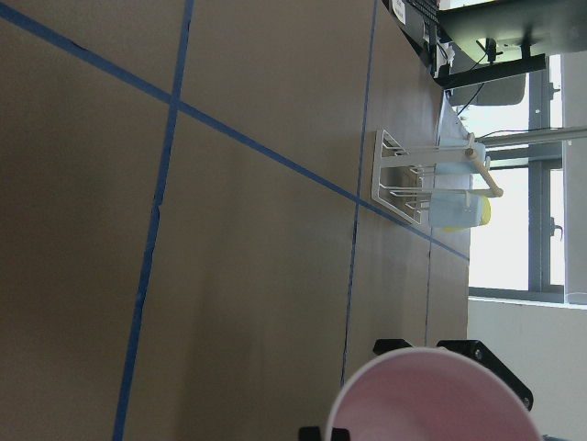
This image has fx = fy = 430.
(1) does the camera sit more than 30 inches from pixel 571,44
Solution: Yep.
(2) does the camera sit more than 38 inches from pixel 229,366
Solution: Nope.
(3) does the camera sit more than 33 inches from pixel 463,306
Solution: Yep.
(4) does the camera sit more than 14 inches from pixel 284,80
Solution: Yep.
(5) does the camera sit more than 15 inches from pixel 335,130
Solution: Yep.
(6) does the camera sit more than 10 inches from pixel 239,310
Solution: Yep.
